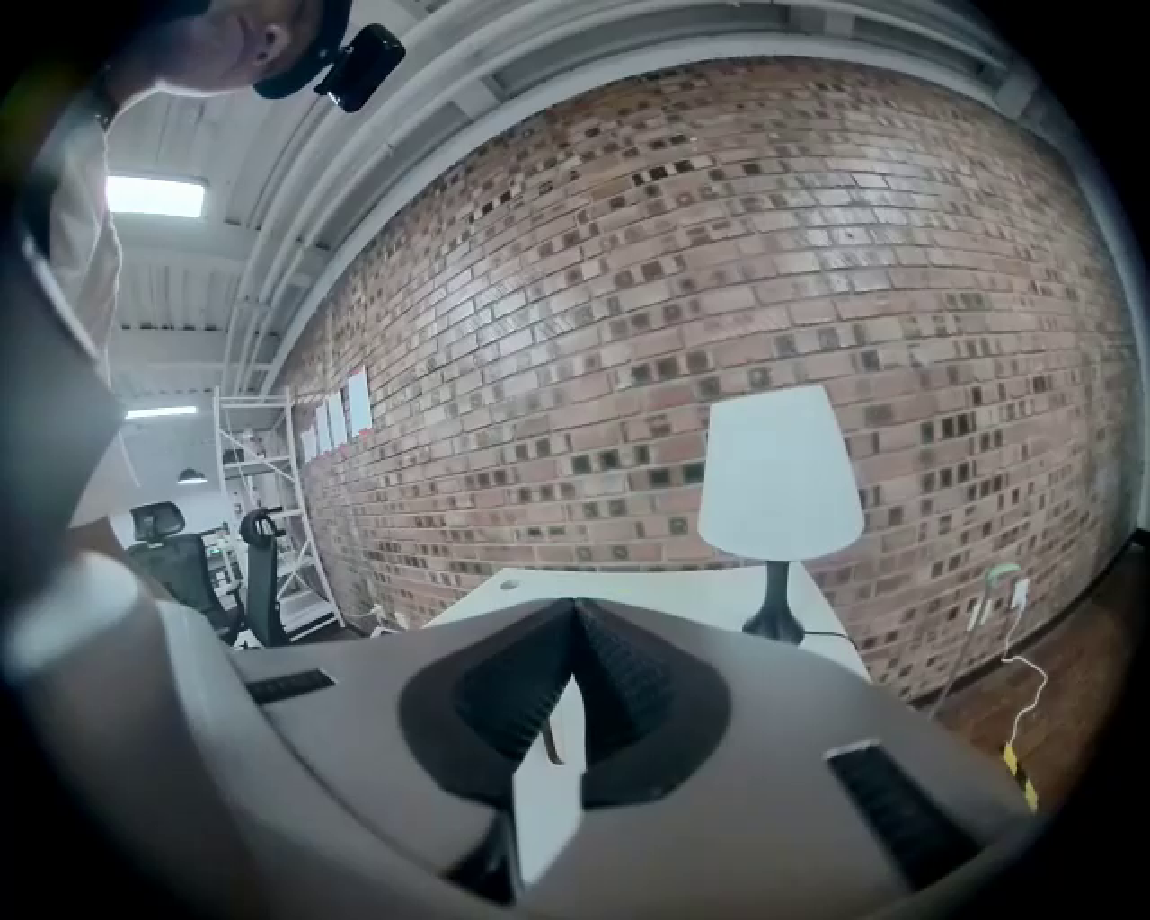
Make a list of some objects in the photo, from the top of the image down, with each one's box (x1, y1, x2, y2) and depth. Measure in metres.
- white paper sheet: [349, 368, 374, 437]; 1.015 m
- white table lamp: [699, 386, 864, 643]; 0.231 m
- white paper sheet: [327, 390, 349, 447]; 1.125 m

